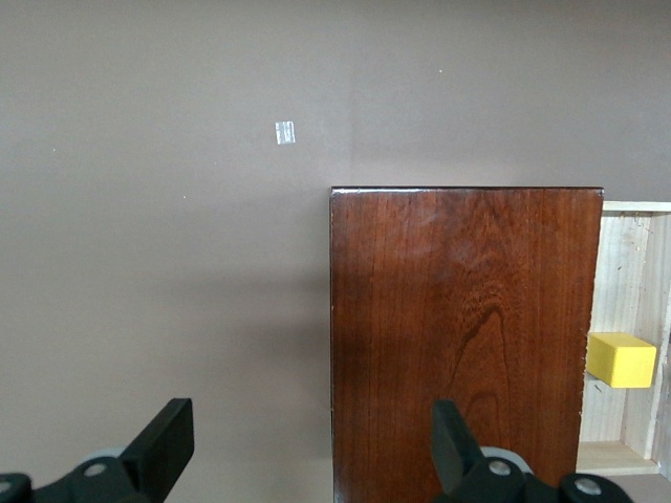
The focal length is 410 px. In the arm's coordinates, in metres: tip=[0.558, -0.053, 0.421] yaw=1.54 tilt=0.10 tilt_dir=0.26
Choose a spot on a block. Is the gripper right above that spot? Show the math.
Block: at (621, 359)
Spot straight below the gripper: (322, 245)
Error right in the picture ≈ 0.337 m
Error up in the picture ≈ -0.115 m
Picture right, in the arm's axes = (cos(yaw), sin(yaw)) = (cos(1.54), sin(1.54)) = (0.031, 1.000)
Picture up, in the arm's axes = (-sin(yaw), cos(yaw)) = (-1.000, 0.031)
Move = error right * picture right + error up * picture up = 0.337 * (0.031, 1.000) + (-0.115) * (-1.000, 0.031) = (0.125, 0.333) m
Target = tip + move = (0.558, -0.053) + (0.125, 0.333) = (0.683, 0.280) m
Length of the move = sqrt(0.125^2 + 0.333^2) = 0.356 m
Lined up (within 0.02 m)? 0.356 >= 0.02, so no
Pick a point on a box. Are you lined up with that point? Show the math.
Box: at (462, 313)
Spot straight below the gripper: (322, 245)
Error right in the picture ≈ 0.136 m
Error up in the picture ≈ -0.037 m
Picture right, in the arm's axes = (cos(yaw), sin(yaw)) = (cos(1.54), sin(1.54)) = (0.031, 1.000)
Picture up, in the arm's axes = (-sin(yaw), cos(yaw)) = (-1.000, 0.031)
Move = error right * picture right + error up * picture up = 0.136 * (0.031, 1.000) + (-0.037) * (-1.000, 0.031) = (0.041, 0.135) m
Target = tip + move = (0.558, -0.053) + (0.041, 0.135) = (0.599, 0.082) m
Length of the move = sqrt(0.041^2 + 0.135^2) = 0.141 m
Lined up (within 0.02 m)? 0.141 >= 0.02, so no
